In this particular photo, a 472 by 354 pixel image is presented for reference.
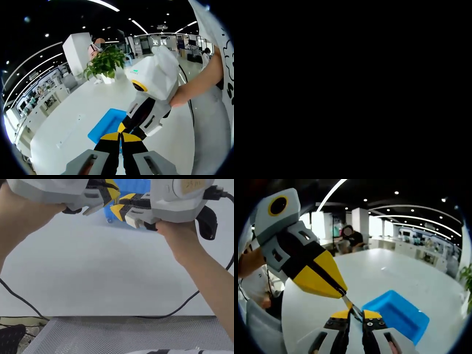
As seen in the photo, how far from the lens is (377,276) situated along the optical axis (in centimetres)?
40.3

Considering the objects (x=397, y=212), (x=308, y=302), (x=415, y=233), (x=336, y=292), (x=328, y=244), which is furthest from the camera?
(x=415, y=233)

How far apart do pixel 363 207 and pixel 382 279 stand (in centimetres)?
416.2

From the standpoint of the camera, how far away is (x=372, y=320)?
2.84 inches

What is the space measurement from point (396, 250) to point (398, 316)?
2.619 m

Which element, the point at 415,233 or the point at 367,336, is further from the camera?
the point at 415,233

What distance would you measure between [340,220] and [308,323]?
72.86 inches

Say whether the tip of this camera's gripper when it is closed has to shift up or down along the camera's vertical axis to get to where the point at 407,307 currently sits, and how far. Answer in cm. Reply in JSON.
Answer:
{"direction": "down", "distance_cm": 4.5}

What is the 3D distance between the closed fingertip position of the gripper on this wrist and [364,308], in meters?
0.063

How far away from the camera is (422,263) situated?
0.590 m

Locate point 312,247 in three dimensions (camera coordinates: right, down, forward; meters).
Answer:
(-0.049, -0.028, 0.074)

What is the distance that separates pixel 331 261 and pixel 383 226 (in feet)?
17.592

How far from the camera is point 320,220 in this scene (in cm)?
268.2

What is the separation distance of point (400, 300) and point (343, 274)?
31.1cm

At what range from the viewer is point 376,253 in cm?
80.9

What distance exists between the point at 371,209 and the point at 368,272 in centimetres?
428.7

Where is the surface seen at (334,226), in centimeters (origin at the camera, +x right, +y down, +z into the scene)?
(-48.2, -103.4, 149.7)

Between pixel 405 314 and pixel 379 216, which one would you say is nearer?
pixel 405 314

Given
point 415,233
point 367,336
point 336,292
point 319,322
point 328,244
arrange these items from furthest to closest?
point 415,233 → point 328,244 → point 319,322 → point 336,292 → point 367,336

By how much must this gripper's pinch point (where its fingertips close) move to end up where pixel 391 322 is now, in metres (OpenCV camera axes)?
(0.101, 0.087, 0.051)

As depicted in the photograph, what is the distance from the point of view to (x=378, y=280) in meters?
0.375

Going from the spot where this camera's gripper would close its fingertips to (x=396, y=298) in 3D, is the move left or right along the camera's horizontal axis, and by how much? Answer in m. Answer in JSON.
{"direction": "right", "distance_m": 0.127}

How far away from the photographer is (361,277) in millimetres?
401

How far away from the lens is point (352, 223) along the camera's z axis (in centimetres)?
345.4

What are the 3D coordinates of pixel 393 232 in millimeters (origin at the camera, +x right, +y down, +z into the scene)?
(2637, -2804, 4389)

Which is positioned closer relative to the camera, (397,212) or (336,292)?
(336,292)

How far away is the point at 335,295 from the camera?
0.228 feet
